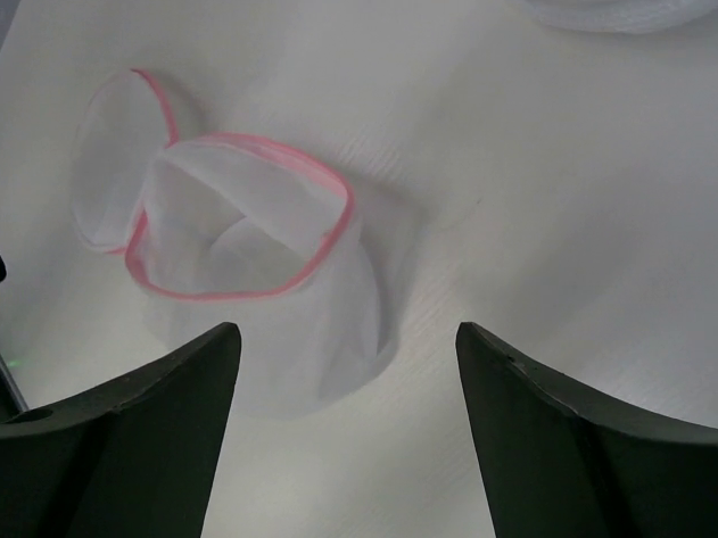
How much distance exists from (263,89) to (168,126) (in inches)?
3.17

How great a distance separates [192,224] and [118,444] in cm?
29.2

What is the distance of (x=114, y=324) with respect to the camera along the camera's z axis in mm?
418

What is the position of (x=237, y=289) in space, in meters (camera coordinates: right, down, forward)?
(-0.095, 0.016, 0.349)

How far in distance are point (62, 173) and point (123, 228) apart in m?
0.112

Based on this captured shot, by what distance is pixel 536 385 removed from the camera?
0.092 m

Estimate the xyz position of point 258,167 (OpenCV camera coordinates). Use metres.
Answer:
(-0.064, -0.065, 0.285)

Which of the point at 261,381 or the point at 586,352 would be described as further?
the point at 261,381

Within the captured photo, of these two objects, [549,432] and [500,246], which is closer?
[549,432]

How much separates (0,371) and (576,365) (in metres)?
0.589

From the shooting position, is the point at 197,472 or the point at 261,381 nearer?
the point at 197,472

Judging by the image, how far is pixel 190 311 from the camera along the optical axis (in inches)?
11.74

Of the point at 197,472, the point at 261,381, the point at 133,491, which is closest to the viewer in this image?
the point at 133,491

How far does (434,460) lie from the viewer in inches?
11.11

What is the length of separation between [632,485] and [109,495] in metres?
0.076

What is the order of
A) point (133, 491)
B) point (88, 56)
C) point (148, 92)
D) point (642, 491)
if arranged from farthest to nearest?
point (88, 56) > point (148, 92) > point (133, 491) > point (642, 491)

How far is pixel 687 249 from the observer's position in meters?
0.220

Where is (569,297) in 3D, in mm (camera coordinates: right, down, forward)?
(116, 16, 244)

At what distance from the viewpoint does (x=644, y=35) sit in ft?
0.738

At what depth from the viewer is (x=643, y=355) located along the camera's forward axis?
0.753 feet

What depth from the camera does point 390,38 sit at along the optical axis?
11.25 inches

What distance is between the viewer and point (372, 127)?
29.3 centimetres

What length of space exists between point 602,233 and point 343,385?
0.176 m
